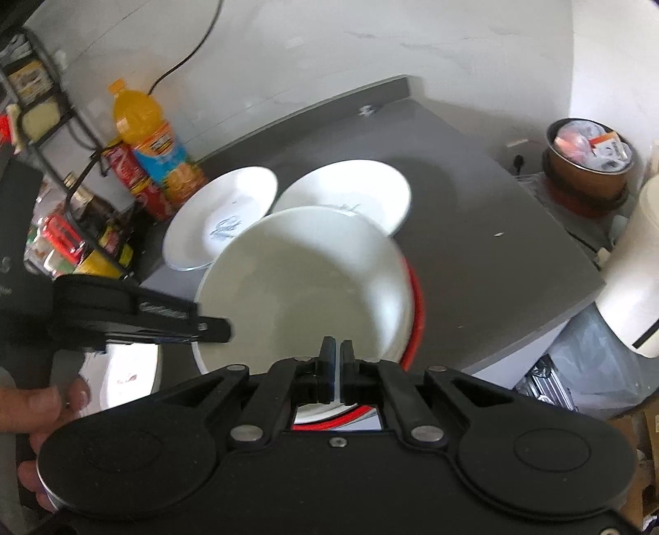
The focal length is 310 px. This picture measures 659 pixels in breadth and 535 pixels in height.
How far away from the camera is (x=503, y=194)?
32.7 cm

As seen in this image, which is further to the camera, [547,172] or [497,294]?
[547,172]

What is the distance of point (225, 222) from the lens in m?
0.45

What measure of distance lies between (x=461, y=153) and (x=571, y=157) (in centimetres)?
35.9

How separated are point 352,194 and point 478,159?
18.5 cm

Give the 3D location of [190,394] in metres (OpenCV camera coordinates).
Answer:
(-0.041, 0.033, 0.072)

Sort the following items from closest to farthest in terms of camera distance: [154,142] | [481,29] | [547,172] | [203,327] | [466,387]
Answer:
1. [466,387]
2. [203,327]
3. [154,142]
4. [481,29]
5. [547,172]

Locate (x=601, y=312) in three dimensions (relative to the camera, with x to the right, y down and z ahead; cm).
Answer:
(48.3, 7.4, 40.5)

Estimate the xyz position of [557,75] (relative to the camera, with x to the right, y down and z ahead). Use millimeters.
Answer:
(599, -541, 544)

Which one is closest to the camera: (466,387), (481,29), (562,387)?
(466,387)

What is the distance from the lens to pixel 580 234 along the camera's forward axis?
0.51 metres

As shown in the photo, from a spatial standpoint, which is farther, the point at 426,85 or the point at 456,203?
the point at 426,85

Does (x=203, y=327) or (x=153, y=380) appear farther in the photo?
(x=153, y=380)

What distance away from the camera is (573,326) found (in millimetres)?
457

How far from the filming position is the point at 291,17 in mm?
382

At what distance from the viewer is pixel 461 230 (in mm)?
316

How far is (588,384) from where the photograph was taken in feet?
1.36

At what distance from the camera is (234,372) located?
8.5 cm

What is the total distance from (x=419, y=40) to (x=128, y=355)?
0.74 metres

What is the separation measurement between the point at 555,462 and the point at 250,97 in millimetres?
603

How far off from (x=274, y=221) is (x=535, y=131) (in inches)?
33.62

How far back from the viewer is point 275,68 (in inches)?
17.68

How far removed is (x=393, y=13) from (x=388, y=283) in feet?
1.75
